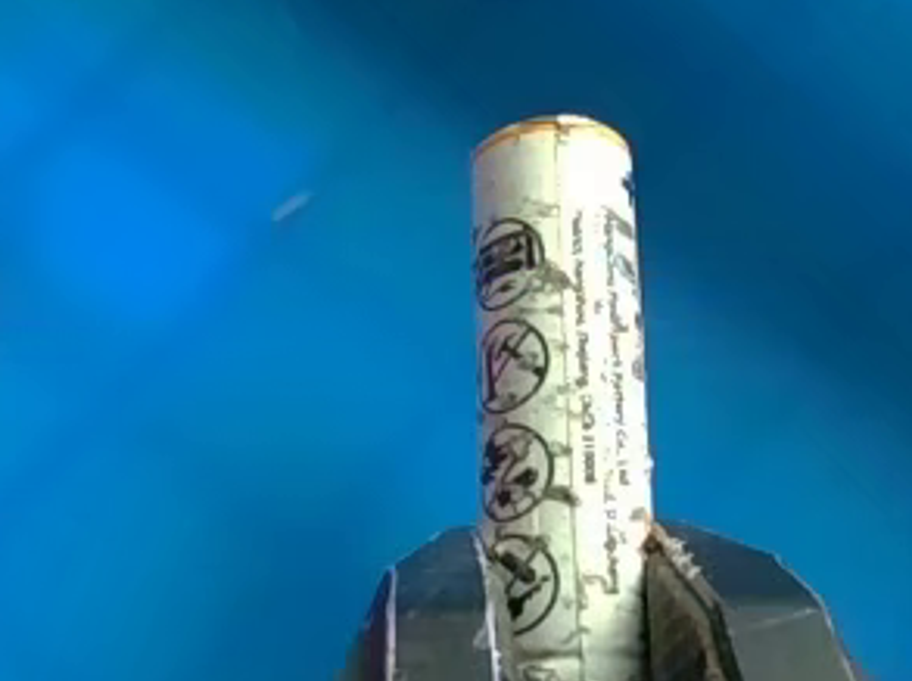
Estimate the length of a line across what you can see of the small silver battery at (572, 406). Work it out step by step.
Physical size ≈ 1.4 cm
Opposite edges: (481, 408), (645, 405)
Apparent size = √((645 - 481)² + (408 - 405)²) = 164 px
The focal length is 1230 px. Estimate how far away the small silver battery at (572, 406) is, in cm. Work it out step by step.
Distance = focal length × physical size / apparent size = 1230 × 1.4 / 164 = 10.5 cm
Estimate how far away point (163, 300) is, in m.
0.137
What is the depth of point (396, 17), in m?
0.149
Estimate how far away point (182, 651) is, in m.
0.125
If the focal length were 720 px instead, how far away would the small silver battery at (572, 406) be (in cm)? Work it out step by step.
Distance = focal length × physical size / apparent size = 720 × 1.4 / 164 = 6.1 cm
